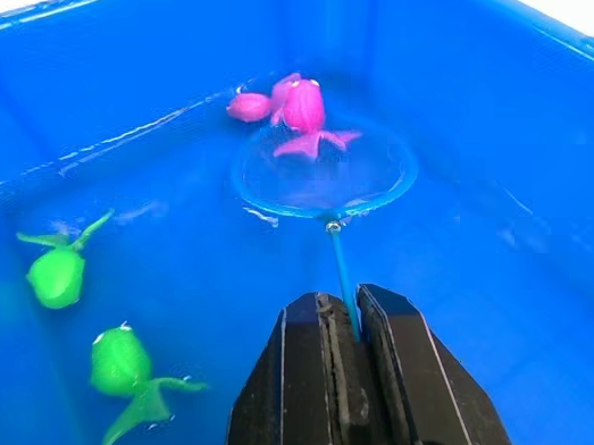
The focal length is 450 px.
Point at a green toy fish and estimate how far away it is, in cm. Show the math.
Pixel: (122, 362)
Opposite edges: (111, 329), (156, 420)
Size in pixels = sqrt((156 - 111)^2 + (420 - 329)^2) = 102 px
True size: about 3.3 cm
Distance from the camera = focal length * true size / size in pixels = 450 * 3.3 / 102 = 14.6 cm
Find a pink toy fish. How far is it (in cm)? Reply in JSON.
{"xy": [303, 112], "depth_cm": 19.2}
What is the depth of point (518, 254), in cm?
18.0
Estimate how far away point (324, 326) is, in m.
0.077
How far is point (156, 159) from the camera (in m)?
0.213
